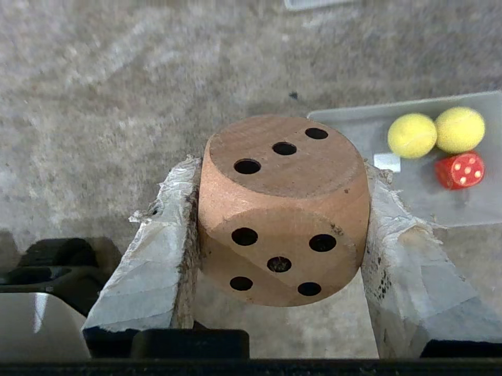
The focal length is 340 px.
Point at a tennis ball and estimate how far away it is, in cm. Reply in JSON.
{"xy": [412, 132], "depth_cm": 46.9}
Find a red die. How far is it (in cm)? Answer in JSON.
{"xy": [461, 168], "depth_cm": 47.6}
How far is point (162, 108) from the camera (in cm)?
55.4
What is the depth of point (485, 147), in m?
0.49
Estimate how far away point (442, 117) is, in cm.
47.5
